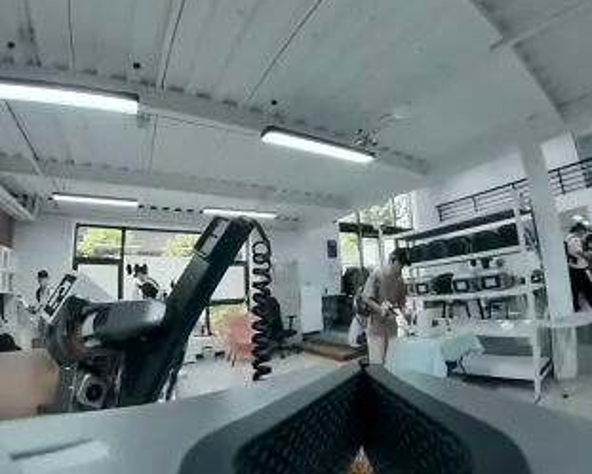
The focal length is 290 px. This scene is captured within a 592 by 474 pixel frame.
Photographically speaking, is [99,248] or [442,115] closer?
[442,115]

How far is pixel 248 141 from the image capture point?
10.538 feet

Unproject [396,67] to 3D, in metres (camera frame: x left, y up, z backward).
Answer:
(-0.754, 1.370, -1.987)

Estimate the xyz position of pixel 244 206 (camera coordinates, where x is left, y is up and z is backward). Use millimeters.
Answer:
(900, 525, -5085)

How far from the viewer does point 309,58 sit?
77.14 inches

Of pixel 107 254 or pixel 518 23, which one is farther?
pixel 107 254

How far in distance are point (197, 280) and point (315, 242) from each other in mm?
5563

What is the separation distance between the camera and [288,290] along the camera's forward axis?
5717mm

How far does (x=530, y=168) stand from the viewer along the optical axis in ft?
8.103

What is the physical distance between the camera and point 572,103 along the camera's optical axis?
6.436 feet

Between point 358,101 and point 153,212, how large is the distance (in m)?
4.681

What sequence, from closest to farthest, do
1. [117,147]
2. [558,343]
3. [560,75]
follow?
[560,75] → [558,343] → [117,147]

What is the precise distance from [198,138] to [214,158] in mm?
543

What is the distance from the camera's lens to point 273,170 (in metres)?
4.057

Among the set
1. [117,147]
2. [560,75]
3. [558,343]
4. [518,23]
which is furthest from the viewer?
[117,147]

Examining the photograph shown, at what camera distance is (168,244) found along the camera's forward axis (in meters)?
5.736

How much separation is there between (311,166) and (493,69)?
8.434ft

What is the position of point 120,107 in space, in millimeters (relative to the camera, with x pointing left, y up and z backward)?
(1281, 888, -1885)

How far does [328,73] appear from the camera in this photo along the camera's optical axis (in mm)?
2113

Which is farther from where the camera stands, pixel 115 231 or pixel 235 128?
pixel 115 231

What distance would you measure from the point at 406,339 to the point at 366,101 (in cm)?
230.0

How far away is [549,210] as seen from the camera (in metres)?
2.281

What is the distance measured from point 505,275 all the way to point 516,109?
181.8 centimetres
